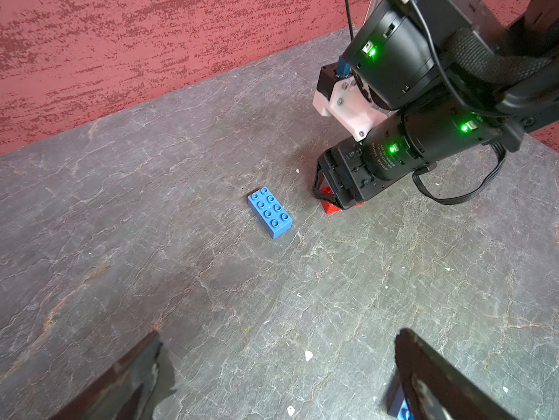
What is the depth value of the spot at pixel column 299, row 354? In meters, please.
0.26
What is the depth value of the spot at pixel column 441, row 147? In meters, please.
0.19
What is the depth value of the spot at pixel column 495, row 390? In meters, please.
0.25
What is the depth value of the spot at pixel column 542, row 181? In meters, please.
0.41
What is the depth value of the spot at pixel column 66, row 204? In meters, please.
0.32
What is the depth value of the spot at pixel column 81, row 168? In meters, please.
0.35
